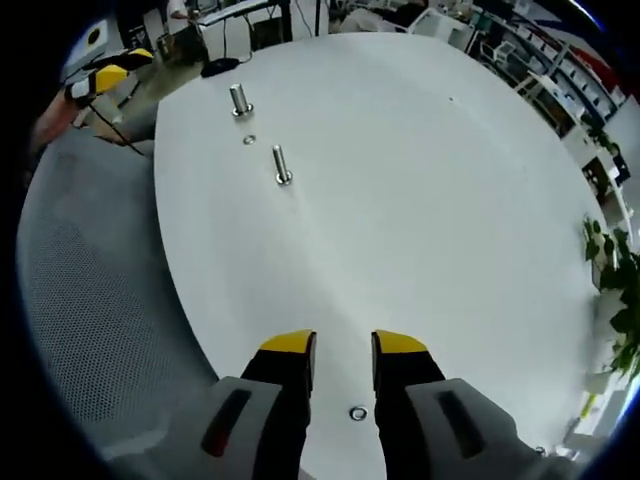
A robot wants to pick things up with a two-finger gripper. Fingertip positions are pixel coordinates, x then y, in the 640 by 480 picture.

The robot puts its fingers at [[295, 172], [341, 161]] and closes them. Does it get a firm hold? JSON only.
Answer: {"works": false, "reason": "misses"}

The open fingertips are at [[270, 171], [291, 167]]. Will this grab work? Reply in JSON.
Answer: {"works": true}

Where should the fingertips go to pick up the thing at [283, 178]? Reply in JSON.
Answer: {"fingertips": [[268, 171], [294, 163]]}

